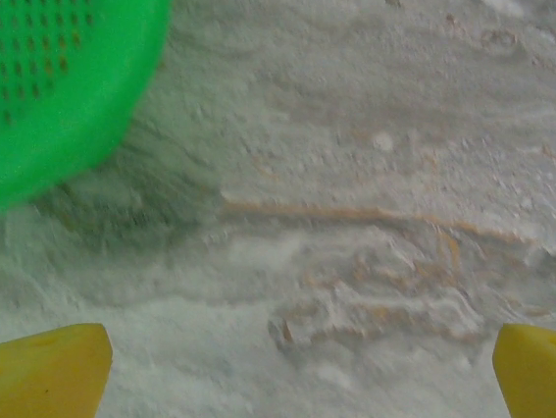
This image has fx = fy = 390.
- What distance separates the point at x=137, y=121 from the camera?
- 0.19 metres
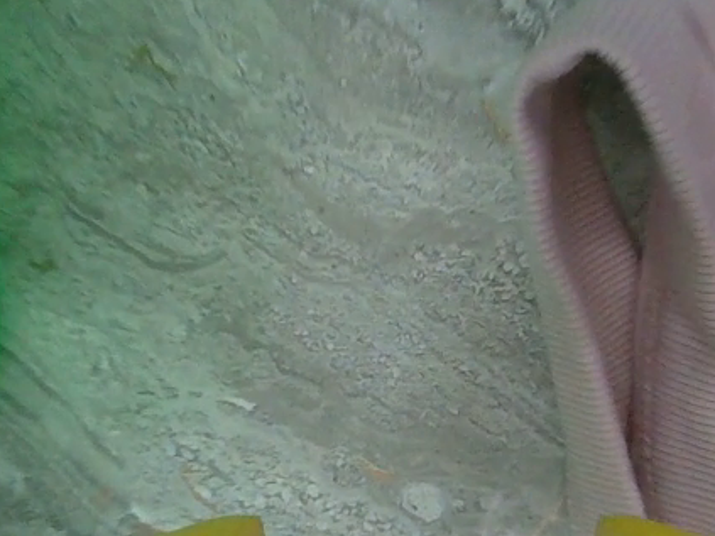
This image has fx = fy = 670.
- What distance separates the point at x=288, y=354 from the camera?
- 0.17 metres
